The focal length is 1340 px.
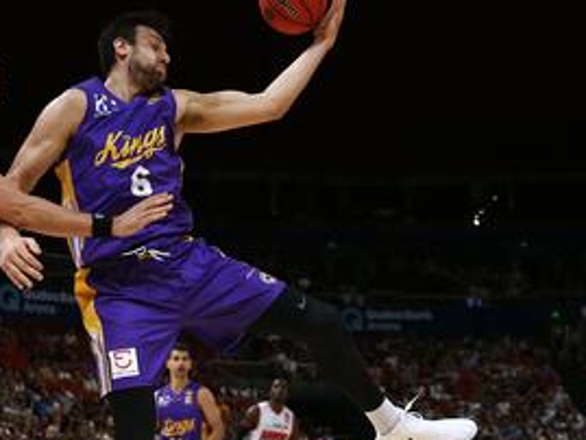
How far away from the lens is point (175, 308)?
552 centimetres

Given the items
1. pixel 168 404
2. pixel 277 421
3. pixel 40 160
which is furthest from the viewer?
pixel 277 421

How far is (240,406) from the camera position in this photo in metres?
29.7

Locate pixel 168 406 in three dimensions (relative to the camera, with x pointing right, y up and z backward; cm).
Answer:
(-114, -170, -1223)

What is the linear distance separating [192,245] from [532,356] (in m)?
35.5

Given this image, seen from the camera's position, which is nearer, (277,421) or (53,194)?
(277,421)

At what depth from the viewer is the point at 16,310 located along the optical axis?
31.8 meters

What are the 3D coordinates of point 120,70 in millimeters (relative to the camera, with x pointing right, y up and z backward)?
(-758, 657, -5863)

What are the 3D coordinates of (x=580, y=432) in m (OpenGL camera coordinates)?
(7.49, -5.54, -35.22)

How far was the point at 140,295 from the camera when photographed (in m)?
5.48

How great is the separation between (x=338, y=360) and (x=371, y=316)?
33.9 m

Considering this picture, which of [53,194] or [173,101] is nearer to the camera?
[173,101]

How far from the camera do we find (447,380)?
121 ft

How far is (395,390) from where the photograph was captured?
35.1m

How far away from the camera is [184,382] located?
12345 mm

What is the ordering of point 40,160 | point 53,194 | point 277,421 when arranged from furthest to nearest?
point 53,194
point 277,421
point 40,160

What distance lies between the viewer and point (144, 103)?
226 inches

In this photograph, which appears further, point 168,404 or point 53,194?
point 53,194

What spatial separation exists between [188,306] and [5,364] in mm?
22813

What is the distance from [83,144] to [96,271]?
1.76 feet

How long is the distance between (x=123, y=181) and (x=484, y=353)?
3492 centimetres

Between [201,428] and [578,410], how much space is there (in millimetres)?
27604

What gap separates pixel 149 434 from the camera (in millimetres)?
5370
